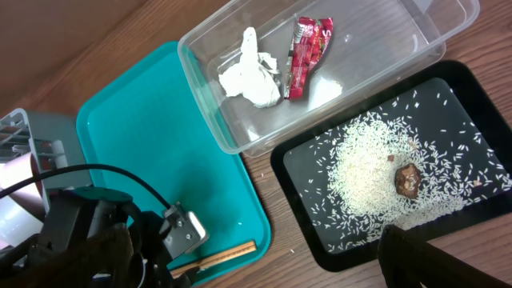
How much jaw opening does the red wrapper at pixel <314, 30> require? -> 0.045 m
